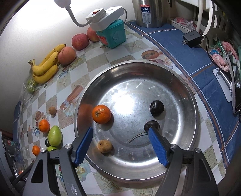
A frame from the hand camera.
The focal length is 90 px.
### Looking at this photo, would you say point column 147, row 45 is nearer to the camera than the brown round fruit @ column 104, row 146? (Y/N)
N.

### point column 86, row 174 vs the teal box @ column 112, row 34, which is further away
teal box @ column 112, row 34

### Which is farther out, the orange @ column 101, row 114 or point column 112, row 41?
point column 112, row 41

### Which has more distance from the camera: point column 50, row 84 or point column 79, row 106?
point column 50, row 84

### For point column 92, row 93 and point column 73, row 60, whose distance to the camera is larger?
point column 73, row 60

### What's the distance between the brown round fruit @ column 104, row 146 and point column 73, row 60? (Unit: mm) Digits only.
322

